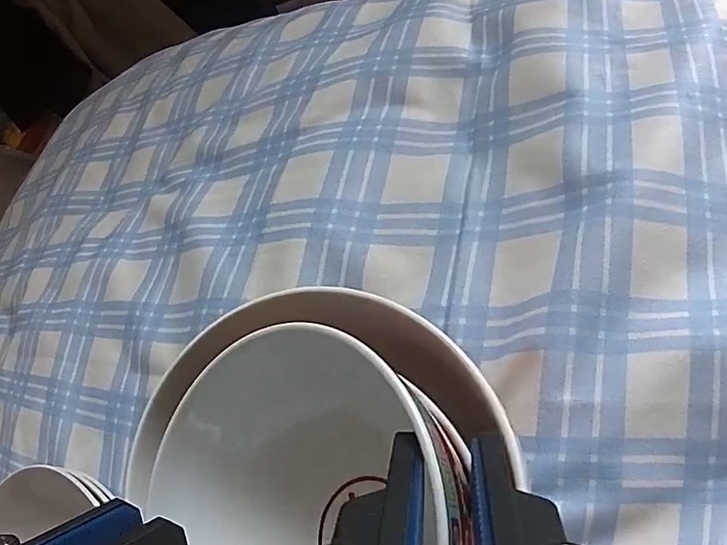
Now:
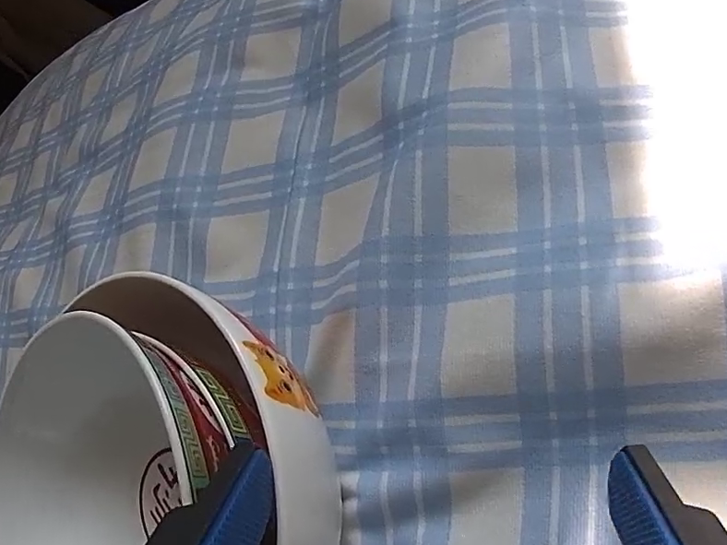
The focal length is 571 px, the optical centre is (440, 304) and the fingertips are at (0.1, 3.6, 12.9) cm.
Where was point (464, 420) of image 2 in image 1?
[638, 459]
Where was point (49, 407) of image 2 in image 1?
[235, 413]
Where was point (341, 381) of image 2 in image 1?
[521, 415]
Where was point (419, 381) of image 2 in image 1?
[600, 421]
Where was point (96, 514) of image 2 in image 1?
[269, 532]
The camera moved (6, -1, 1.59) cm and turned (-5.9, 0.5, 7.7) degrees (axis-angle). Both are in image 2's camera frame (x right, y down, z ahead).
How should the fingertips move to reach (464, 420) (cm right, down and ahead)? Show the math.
Same point in image 1: (638, 459)
Lens distortion: too large to triangulate
Depth by eye ~ 16.0 cm
Right of the camera = (x - centre x) * depth / focal length = (464 - 440) * 16.0 / 571 = 0.7 cm
Down from the camera = (y - centre y) * depth / focal length = (420 - 304) * 16.0 / 571 = 3.3 cm
From the fingertips = (right, down, depth) - fingertips = (0.7, 3.3, 16.0) - (0.1, 3.6, 12.9) = (0.6, -0.3, 3.1) cm
Would closing now pinch that exact spot? no
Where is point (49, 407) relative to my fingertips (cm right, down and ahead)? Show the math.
Same point in image 1: (235, 413)
Lens distortion: too large to triangulate
Depth by eye ~ 15.3 cm
Right of the camera ~ -12.8 cm
Down from the camera ~ 3.4 cm
From the fingertips = (right, down, depth) - fingertips = (-12.8, 3.4, 15.3) - (0.1, 3.6, 12.9) = (-12.9, -0.2, 2.4) cm
Would closing now pinch that exact spot? no
